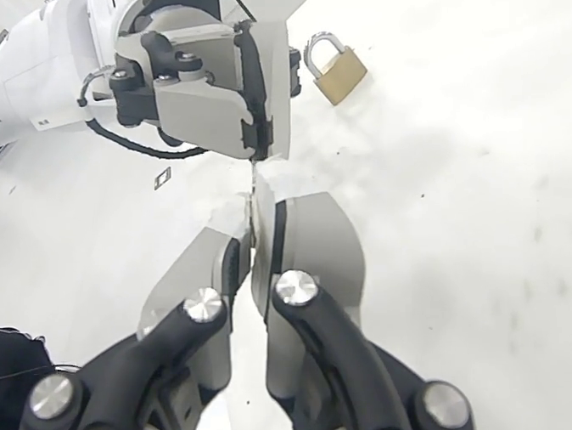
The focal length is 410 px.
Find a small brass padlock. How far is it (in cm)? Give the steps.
Pixel: (346, 69)
Edge pixels: (315, 79), (350, 48)
Size in the image = √((350 − 315)² + (79 − 48)²) = 47 px
Actual size ≈ 4.1 cm
Depth = focal length × actual size ÷ size in the image = 410 × 4.1 ÷ 47 = 35.8 cm
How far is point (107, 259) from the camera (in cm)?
247.2
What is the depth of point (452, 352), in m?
0.198
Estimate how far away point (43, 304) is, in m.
2.642
